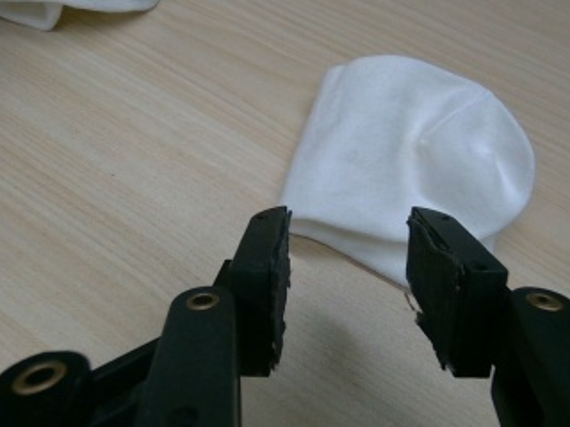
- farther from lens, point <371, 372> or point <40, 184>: Point <40, 184>.
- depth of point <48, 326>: 12.4 centimetres.
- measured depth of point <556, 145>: 19.2 centimetres.
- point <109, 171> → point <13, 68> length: 7.4 centimetres.
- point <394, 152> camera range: 14.7 centimetres.
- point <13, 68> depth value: 17.9 centimetres.
